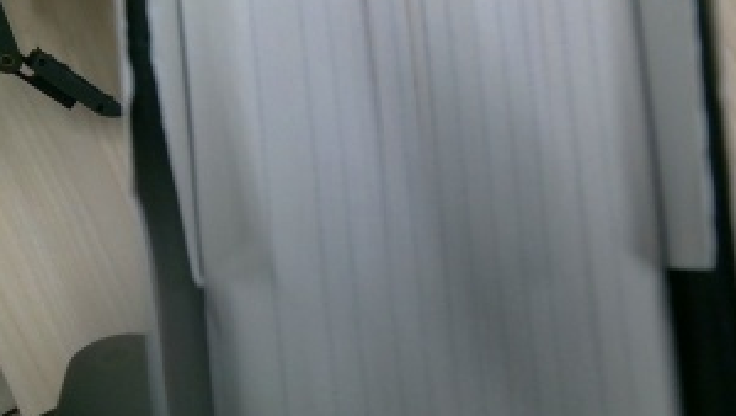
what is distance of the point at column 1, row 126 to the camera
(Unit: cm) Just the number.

24.1

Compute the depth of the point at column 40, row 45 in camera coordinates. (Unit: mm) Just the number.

245

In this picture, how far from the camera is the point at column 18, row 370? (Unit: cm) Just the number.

23.1

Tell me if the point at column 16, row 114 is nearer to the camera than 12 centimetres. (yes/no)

no

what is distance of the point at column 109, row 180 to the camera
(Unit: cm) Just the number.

24.1

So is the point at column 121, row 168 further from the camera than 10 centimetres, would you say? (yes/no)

yes

